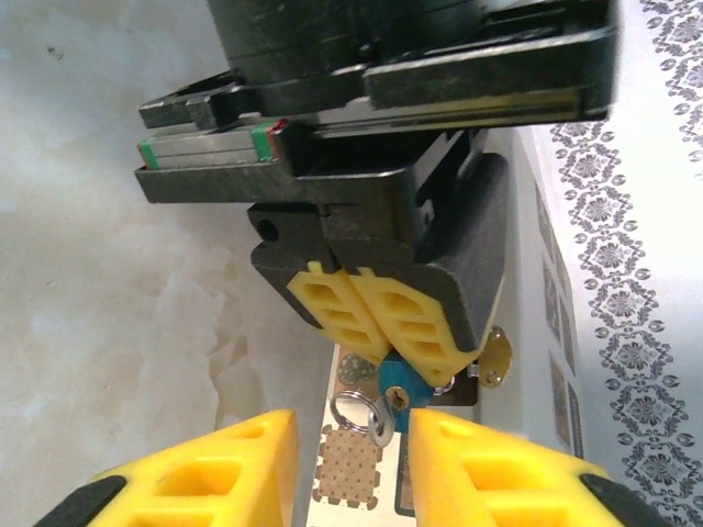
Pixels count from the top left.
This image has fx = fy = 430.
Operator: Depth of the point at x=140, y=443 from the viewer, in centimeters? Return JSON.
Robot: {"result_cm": 16.0}
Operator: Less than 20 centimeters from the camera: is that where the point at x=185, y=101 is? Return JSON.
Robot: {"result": true}
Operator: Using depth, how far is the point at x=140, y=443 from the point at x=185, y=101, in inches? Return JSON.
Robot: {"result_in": 5.1}
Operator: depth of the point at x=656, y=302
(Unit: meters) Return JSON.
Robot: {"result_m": 0.483}
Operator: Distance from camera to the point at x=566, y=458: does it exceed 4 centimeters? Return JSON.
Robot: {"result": true}
